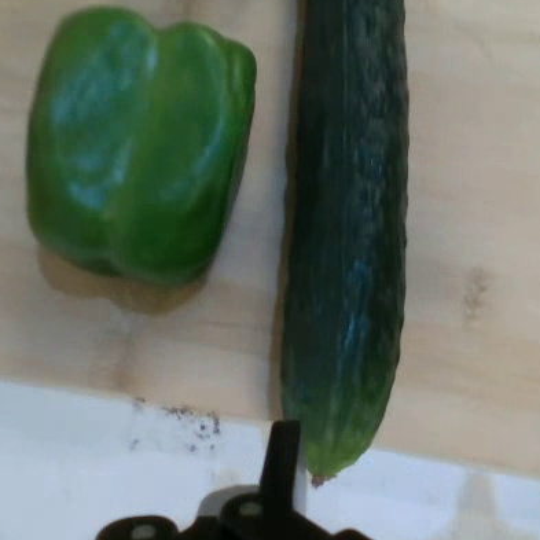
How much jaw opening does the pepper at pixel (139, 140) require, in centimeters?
6.3 centimeters
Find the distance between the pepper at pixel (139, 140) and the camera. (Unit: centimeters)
24.0 centimeters
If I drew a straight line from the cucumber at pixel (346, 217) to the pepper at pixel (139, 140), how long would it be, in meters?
0.064 meters
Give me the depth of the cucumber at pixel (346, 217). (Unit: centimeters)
25.1 centimeters
